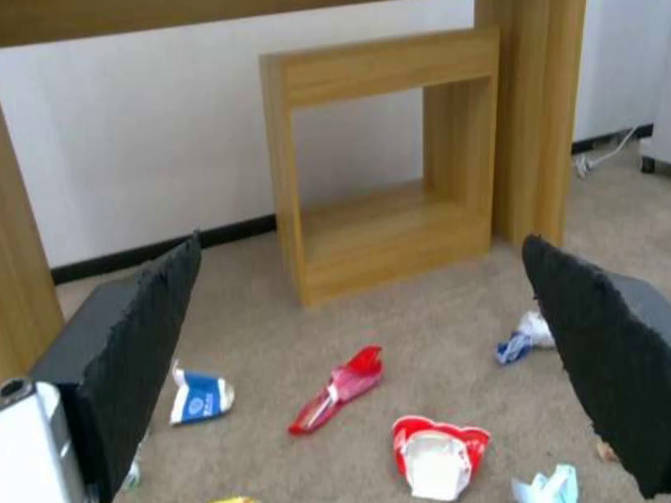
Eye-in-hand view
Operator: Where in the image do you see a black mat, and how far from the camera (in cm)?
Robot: There isn't a black mat in this view.
